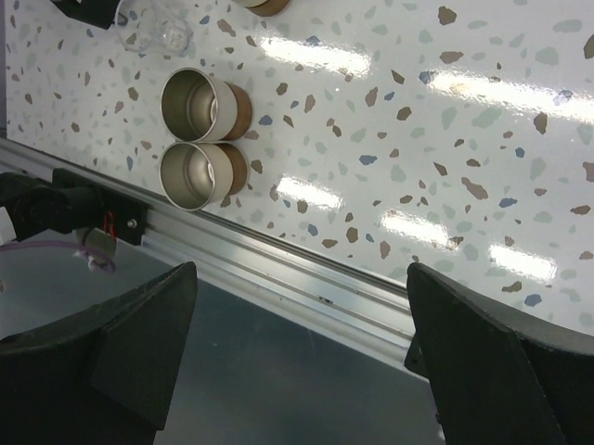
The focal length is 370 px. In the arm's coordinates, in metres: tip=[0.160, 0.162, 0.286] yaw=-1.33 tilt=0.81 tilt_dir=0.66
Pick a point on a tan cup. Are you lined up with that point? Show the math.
Tan cup: pixel (205, 108)
Where the gripper would land if lowered straight down: (403, 209)
Gap right in the image ≈ -0.241 m
Gap up in the image ≈ 0.117 m
Image right, in the arm's axes = (cos(yaw), sin(yaw)) = (cos(-1.33), sin(-1.33)) = (0.238, -0.971)
Image up, in the arm's axes = (-sin(yaw), cos(yaw)) = (0.971, 0.238)
Move = gap right · image right + gap up · image up = -0.241 · (0.238, -0.971) + 0.117 · (0.971, 0.238) = (0.056, 0.262) m
New position = tip + move = (0.160, 0.162) + (0.056, 0.262) = (0.216, 0.424) m
Length of the move = √(0.056² + 0.262²) = 0.268 m
Lined up (within 0.02 m)? 0.268 ≥ 0.02, so no
